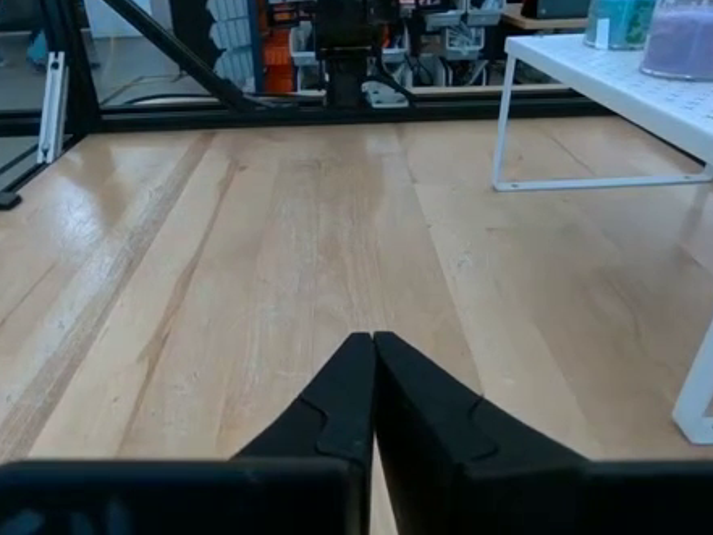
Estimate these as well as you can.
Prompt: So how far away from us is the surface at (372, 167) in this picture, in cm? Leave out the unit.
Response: 57.0

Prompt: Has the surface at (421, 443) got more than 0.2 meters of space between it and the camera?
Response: Nope

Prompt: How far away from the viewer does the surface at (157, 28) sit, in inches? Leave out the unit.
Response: 24.6

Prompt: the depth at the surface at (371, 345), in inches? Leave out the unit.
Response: 3.9

